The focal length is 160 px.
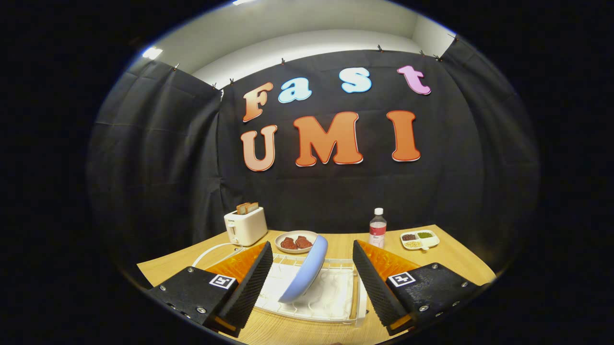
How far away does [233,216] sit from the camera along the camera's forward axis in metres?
0.557

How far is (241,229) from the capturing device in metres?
0.542

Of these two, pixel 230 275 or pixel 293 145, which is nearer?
pixel 230 275

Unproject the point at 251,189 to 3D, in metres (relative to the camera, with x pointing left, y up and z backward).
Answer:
(0.380, -0.078, -0.937)

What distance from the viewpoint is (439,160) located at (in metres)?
0.605

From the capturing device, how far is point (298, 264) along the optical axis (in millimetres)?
441

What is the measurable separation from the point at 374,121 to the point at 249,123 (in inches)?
29.93

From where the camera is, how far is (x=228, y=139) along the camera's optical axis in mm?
978

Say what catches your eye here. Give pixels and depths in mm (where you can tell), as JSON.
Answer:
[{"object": "bottle", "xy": [378, 227], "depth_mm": 457}, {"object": "divided snack tray", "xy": [419, 239], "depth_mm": 463}, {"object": "blue plate", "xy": [304, 271]}, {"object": "toaster", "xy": [245, 224], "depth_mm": 556}, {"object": "white wire dish rack", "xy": [336, 307]}, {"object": "wooden table", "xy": [455, 258]}]

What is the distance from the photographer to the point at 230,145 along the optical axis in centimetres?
97.0

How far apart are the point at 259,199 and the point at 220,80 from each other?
1310mm

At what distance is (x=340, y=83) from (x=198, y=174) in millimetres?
1102

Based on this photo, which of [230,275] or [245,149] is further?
[245,149]

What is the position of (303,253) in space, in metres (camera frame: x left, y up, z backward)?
(0.029, -0.320, -0.523)

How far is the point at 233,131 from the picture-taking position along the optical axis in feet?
3.149

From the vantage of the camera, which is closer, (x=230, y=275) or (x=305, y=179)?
(x=230, y=275)

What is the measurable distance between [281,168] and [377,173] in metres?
0.508

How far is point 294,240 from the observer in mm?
636
